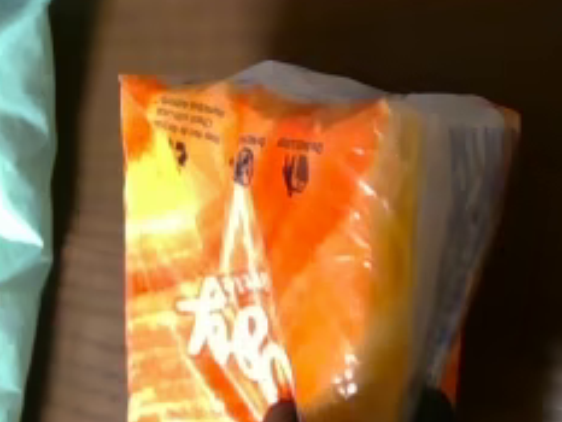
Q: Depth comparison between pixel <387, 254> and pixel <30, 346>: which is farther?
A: Pixel <30, 346>.
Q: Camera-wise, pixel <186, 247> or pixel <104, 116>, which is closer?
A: Pixel <186, 247>.
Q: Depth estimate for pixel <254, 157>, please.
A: 9.0 centimeters.
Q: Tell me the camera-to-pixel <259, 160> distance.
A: 8.9 centimeters.
